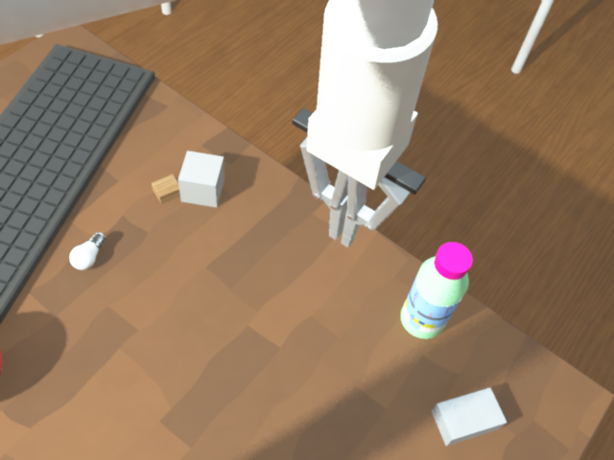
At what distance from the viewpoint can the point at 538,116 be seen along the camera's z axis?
1.928 metres

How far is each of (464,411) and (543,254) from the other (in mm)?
1174

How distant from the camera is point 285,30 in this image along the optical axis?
204.3 cm

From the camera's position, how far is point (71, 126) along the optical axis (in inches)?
29.15

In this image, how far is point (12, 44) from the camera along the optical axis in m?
1.921

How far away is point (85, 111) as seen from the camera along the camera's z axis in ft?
2.466

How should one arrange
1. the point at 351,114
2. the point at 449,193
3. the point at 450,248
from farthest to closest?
the point at 449,193
the point at 450,248
the point at 351,114

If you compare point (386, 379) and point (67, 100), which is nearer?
point (386, 379)

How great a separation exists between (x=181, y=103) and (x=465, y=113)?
1288 mm

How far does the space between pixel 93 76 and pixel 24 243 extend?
235 mm

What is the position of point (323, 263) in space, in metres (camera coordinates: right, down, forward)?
(0.017, 0.034, 0.688)

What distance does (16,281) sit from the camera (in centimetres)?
63.5

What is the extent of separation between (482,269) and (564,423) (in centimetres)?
103.6

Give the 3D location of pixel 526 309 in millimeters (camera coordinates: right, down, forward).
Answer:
(523, 189, 1581)

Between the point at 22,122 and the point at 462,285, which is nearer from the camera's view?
the point at 462,285

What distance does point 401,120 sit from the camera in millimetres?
357

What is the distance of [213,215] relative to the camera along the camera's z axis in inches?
27.95
